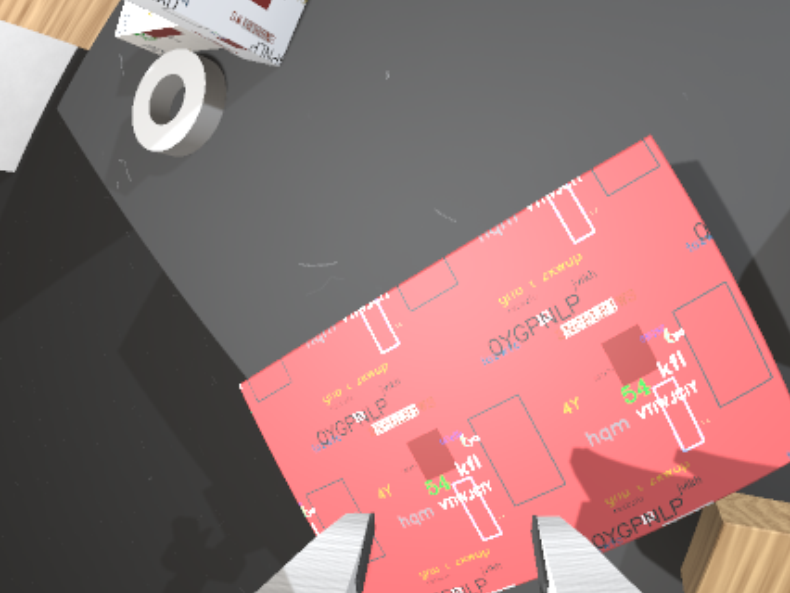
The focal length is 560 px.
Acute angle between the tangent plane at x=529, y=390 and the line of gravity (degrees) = 90°
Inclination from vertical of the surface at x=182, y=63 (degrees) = 89°
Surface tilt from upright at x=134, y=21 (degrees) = 89°
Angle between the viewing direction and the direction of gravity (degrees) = 23°
